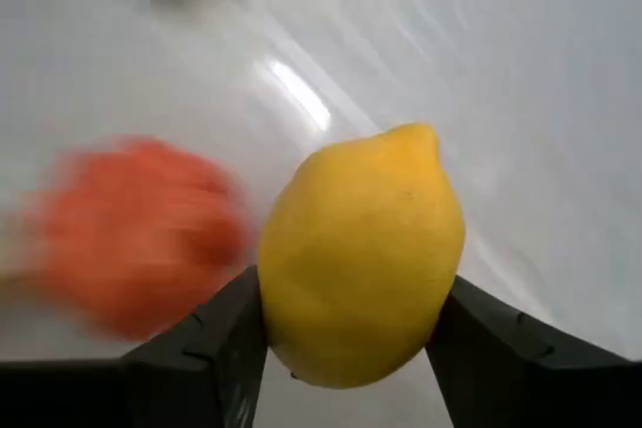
> what in-plane offset gets the end effector aligned with the yellow lemon seen at column 362, row 257 in the wrist cam view
In mm, please. No need to be exact. Answer in JSON. Use signs: + is right and up.
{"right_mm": 1, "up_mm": 20}
